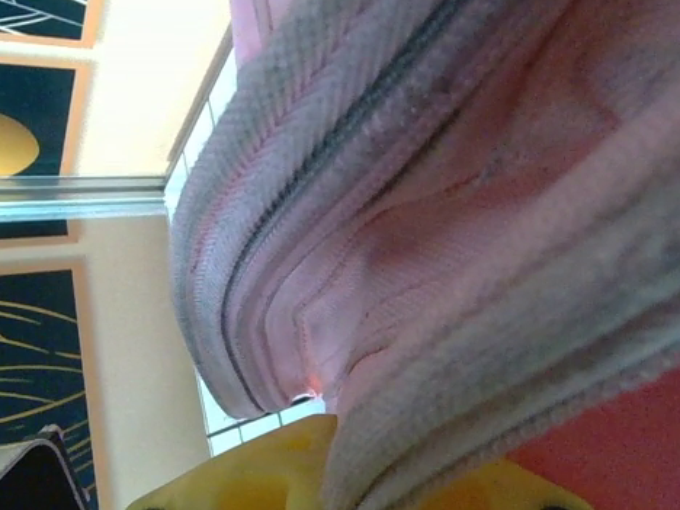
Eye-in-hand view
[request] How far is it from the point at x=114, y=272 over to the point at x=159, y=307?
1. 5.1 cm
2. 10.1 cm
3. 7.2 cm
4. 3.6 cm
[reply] 3.
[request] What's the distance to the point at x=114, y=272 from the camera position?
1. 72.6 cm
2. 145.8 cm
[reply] 1.
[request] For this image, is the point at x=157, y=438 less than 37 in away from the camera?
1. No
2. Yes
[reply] 2.
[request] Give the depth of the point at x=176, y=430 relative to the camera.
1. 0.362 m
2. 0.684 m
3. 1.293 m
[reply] 2.
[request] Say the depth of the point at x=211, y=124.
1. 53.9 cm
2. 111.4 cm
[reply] 1.
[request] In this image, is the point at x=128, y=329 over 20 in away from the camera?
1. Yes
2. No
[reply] 1.
